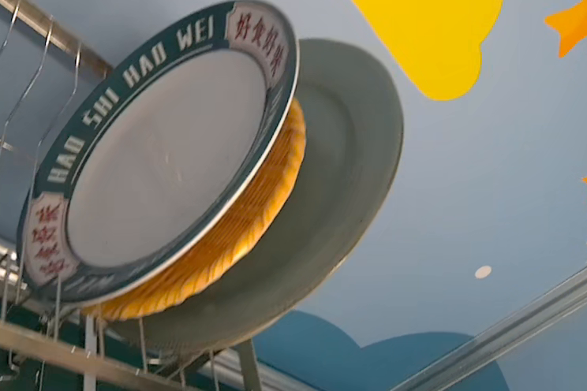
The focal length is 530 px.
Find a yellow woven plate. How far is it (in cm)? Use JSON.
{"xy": [274, 195], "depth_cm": 26.9}
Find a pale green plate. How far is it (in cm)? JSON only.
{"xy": [357, 169], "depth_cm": 28.6}
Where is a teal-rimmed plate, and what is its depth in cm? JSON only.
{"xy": [164, 154], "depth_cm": 31.8}
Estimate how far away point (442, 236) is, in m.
0.729
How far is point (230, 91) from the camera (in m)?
0.304
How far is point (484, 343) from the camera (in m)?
0.917
